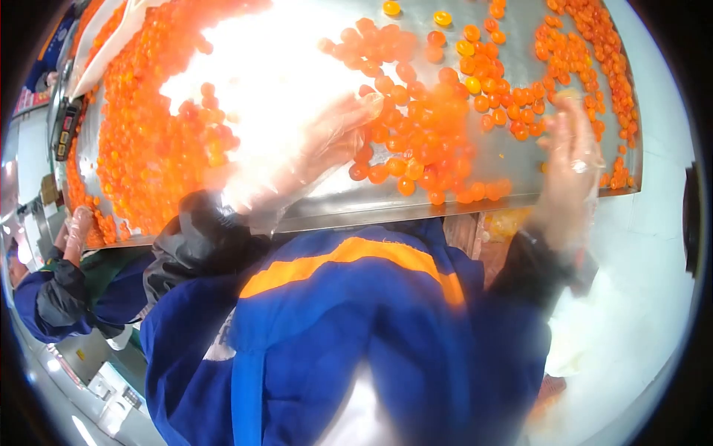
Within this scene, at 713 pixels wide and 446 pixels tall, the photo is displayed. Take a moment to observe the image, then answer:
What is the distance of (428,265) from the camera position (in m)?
0.214

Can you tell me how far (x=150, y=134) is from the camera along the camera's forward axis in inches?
12.15

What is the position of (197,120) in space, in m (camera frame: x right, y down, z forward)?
(-0.250, -0.165, 0.295)

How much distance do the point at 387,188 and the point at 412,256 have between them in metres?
0.127

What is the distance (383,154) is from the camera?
12.04 inches

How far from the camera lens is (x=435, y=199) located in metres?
0.311

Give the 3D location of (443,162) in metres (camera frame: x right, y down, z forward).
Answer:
(0.130, -0.080, 0.290)

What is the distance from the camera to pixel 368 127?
0.956ft

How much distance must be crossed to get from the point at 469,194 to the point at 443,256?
0.104 metres

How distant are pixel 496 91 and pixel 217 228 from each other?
39.9 cm

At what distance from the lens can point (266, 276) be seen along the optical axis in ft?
0.688

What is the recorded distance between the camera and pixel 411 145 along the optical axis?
289 mm

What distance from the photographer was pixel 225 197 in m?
0.218

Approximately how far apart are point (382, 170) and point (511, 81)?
25.8 centimetres

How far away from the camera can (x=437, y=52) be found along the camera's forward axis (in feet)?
0.783

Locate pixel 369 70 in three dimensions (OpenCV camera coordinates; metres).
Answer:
(0.028, -0.201, 0.263)

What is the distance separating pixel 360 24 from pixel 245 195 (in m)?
0.272
